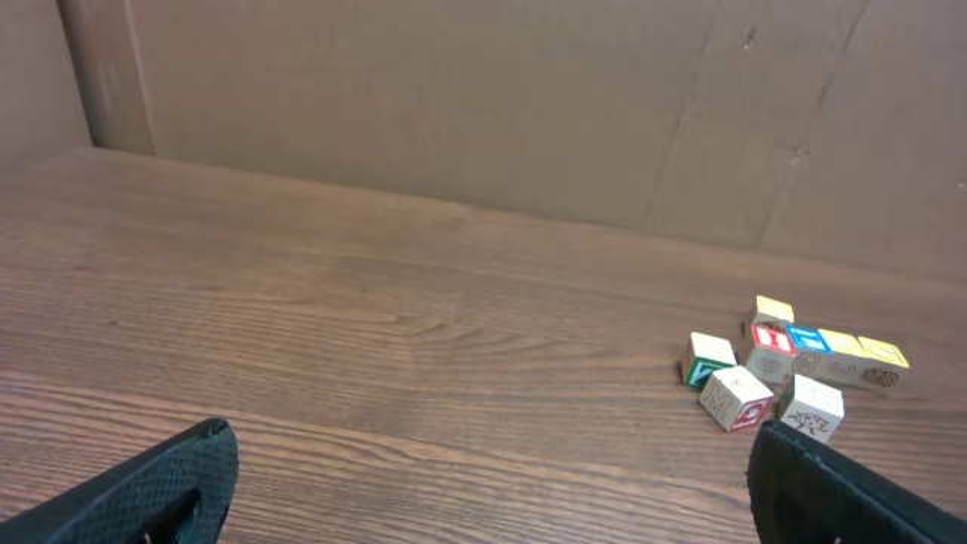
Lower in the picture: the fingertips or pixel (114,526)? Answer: pixel (114,526)
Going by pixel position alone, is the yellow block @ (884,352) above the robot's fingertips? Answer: yep
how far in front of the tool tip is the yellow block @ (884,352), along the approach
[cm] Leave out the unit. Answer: 25.7
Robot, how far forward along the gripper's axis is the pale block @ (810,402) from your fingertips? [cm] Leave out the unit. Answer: 18.8
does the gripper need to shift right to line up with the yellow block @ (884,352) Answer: yep
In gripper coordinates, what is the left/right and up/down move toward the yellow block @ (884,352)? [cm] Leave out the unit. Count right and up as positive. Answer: 32.5, -16.0
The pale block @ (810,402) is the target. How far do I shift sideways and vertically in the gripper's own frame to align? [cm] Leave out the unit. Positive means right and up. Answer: 22.2, -15.2
